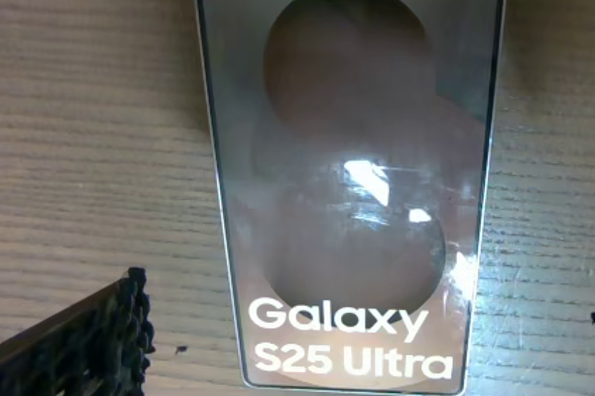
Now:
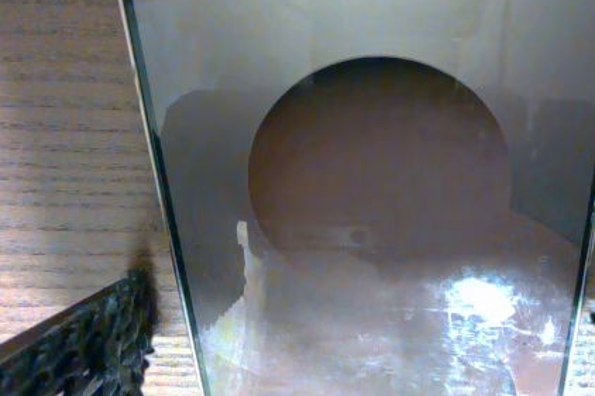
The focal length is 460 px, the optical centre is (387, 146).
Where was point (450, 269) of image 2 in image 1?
[396, 137]
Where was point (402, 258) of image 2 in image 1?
[365, 132]
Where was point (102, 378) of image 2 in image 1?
on the gripper
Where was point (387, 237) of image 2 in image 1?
[354, 115]
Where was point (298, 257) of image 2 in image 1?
[293, 128]
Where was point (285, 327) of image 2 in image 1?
[283, 181]
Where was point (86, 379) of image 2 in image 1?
on the gripper
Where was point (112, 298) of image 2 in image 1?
on the gripper
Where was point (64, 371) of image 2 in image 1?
on the gripper
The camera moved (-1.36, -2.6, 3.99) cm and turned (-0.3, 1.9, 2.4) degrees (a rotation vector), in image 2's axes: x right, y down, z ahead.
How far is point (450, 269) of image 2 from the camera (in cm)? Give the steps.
Match in image 1: (396, 137)
Lens distortion: small
Corrected for the turn = (396, 137) rotated by (0.3, -1.9, -2.4) degrees = (380, 135)
Disparity in y = 135 - 269 = -134 px
Pixels from centre = 135 - 146 = -11 px
Depth = (focal length × move down - pixels from centre × move ahead) / disparity = (460 × (-2.6) - (-11) × 3.99) / (-134) = (-1196 - (-43.89)) / (-134) = -1152.11 / (-134) = 8.6 cm
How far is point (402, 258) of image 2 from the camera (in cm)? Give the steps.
Match in image 1: (365, 132)
Lens distortion: small
Corrected for the turn = (365, 132) rotated by (0.3, -1.9, -2.4) degrees = (349, 131)
Disparity in y = 131 - 258 = -127 px
Pixels from centre = 131 - 146 = -15 px
Depth = (focal length × move down - pixels from centre × move ahead) / disparity = (460 × (-2.6) - (-15) × 3.99) / (-127) = (-1196 - (-59.85)) / (-127) = -1136.15 / (-127) = 8.9 cm
